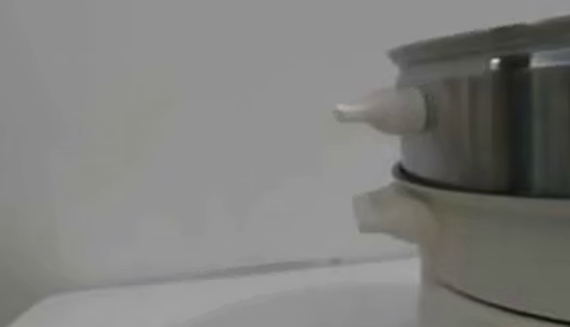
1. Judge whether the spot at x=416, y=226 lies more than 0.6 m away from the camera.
No.
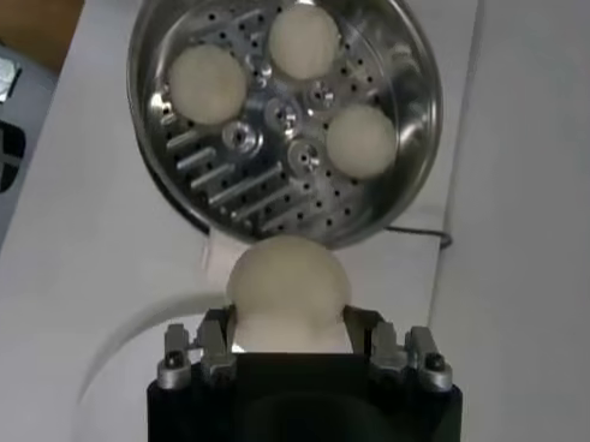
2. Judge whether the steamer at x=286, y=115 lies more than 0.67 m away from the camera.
No.
